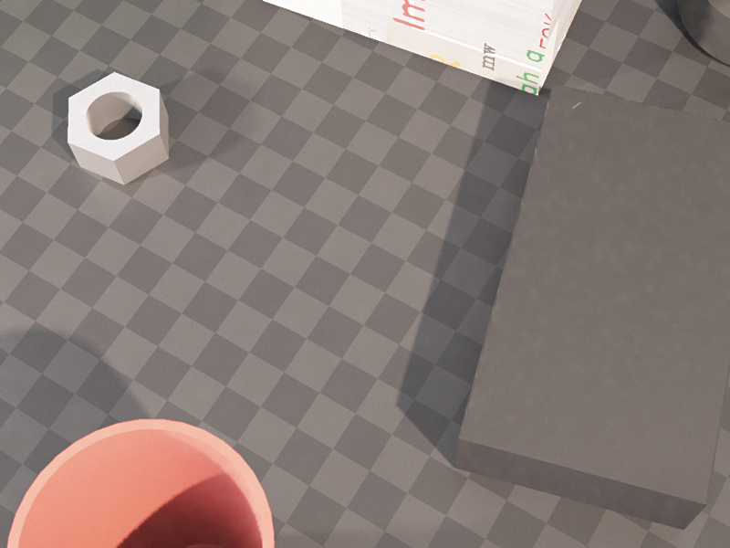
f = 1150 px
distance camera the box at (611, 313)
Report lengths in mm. 418 millimeters
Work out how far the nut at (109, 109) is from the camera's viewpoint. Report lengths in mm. 500 millimeters
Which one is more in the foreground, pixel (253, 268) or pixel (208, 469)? pixel (208, 469)
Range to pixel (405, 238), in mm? 478 millimeters
